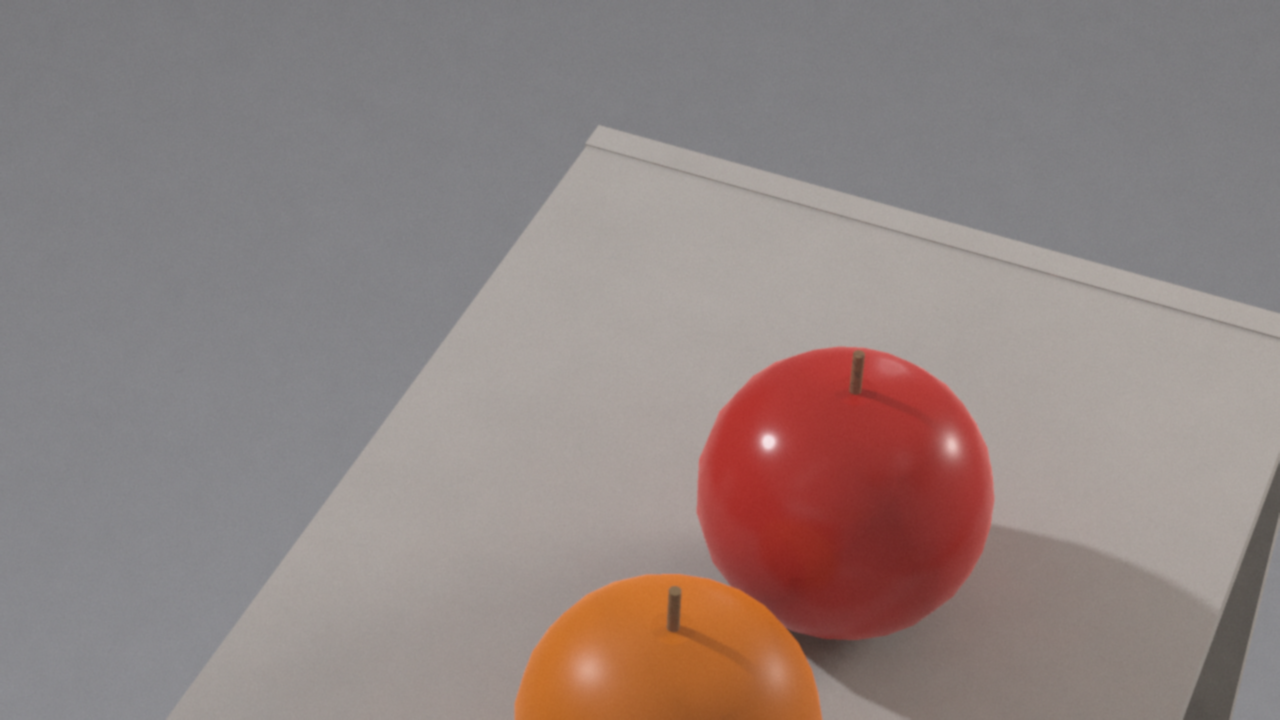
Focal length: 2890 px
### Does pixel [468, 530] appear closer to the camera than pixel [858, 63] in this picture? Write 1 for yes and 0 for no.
1

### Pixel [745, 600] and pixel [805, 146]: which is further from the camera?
Pixel [805, 146]

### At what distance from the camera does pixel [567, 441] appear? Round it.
~67 cm

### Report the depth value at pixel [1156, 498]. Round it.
~66 cm

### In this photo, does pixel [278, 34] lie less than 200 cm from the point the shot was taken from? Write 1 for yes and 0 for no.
0

